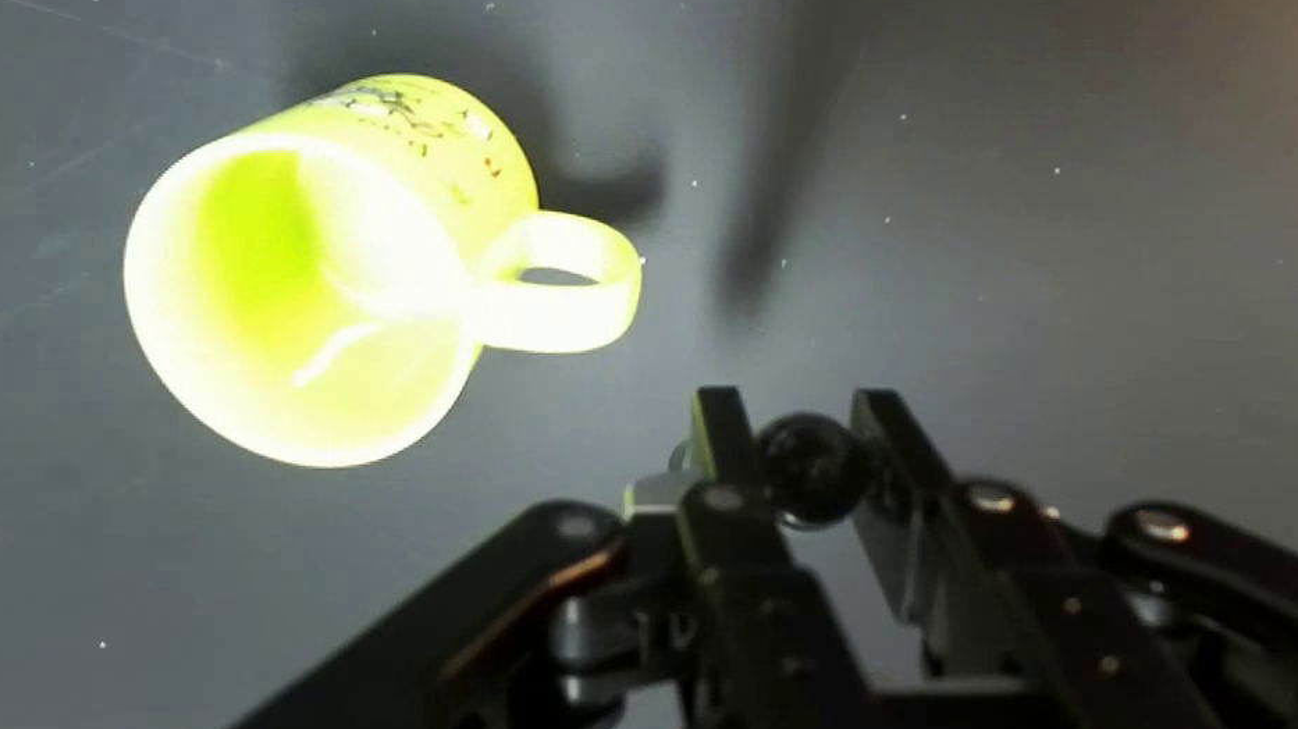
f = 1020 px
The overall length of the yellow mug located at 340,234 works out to 12.0 centimetres.
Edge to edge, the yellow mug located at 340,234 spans 8.2 centimetres.
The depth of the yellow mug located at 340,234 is 33.0 centimetres.
